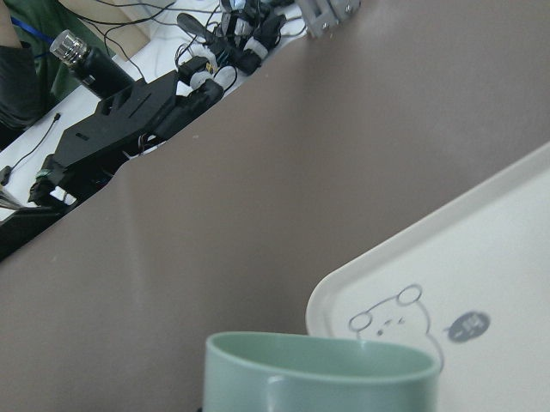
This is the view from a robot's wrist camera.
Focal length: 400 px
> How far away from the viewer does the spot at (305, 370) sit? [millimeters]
187 mm.
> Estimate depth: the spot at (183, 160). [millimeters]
534 mm.
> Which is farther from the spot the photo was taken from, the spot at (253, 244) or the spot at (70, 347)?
The spot at (70, 347).
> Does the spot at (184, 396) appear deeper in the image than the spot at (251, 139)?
Nope.
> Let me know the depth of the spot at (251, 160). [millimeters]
465 mm.
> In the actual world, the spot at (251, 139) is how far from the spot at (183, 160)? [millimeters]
109 mm.
